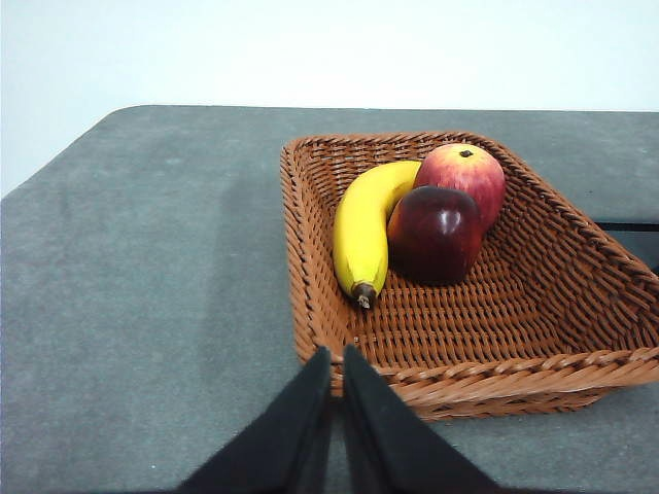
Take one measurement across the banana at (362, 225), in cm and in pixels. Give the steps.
Actual size ≈ 3.9 cm
Edges: (335, 217), (385, 233)
Apparent size = √((385 − 335)² + (233 − 217)²) = 52 px
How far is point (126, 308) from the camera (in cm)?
32.0
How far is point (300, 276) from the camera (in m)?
0.245
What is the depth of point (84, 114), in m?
0.699
